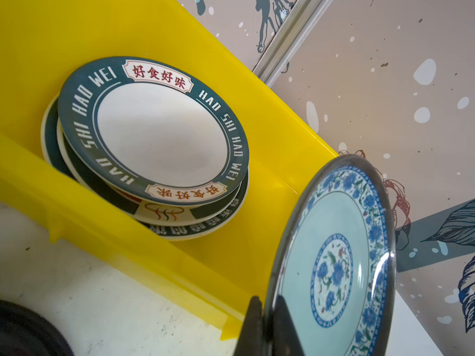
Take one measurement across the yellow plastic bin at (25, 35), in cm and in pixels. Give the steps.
Physical size ≈ 25.2 cm
Edges: (52, 240), (185, 10)
Apparent size = sqrt((185 - 52)^2 + (240 - 10)^2) = 266 px
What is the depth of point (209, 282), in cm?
12.7
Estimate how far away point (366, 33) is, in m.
0.382
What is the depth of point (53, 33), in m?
0.167
